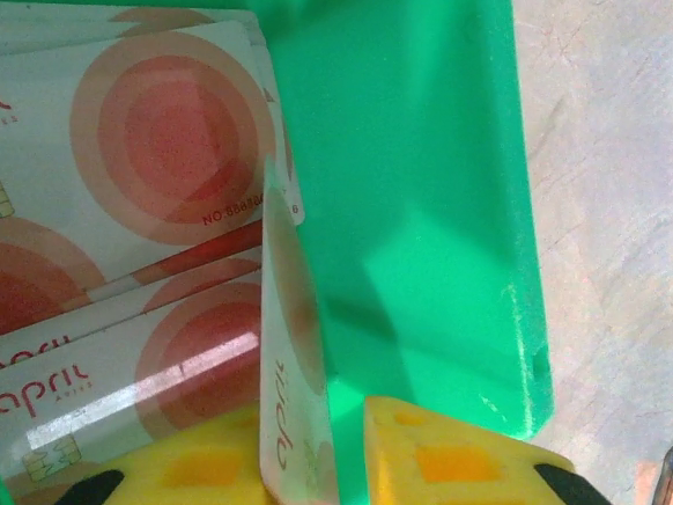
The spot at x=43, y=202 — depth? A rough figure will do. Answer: Depth: 0.10 m.
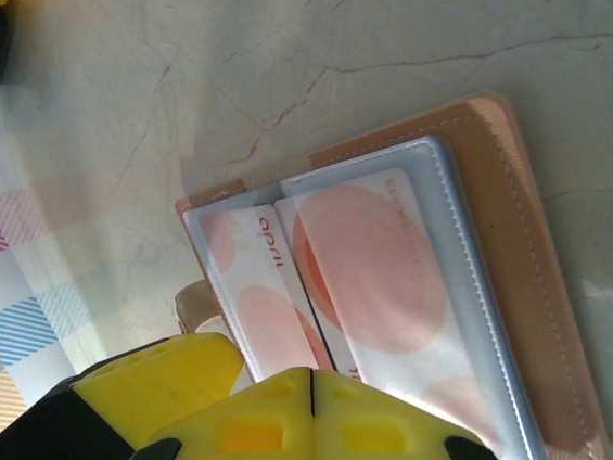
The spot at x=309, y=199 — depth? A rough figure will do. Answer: Depth: 0.13 m.
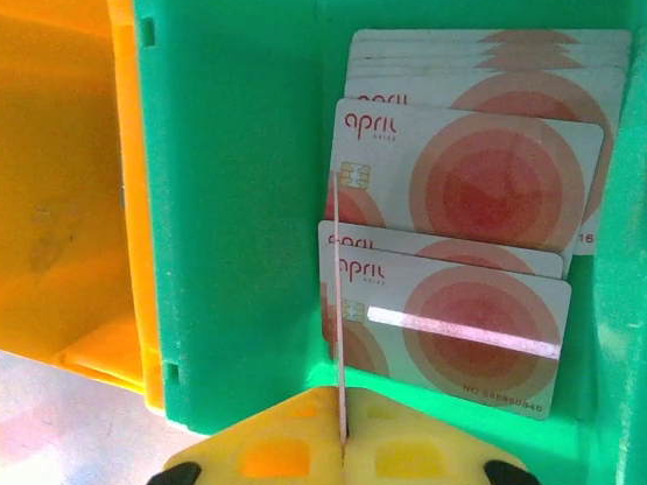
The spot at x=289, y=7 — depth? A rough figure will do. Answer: Depth: 0.15 m.
